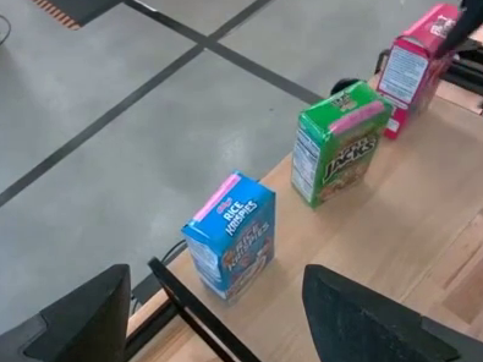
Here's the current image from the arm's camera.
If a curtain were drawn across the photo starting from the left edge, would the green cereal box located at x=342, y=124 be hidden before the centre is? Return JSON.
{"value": "no"}

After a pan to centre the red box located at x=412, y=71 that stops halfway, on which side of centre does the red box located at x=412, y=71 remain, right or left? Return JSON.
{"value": "right"}

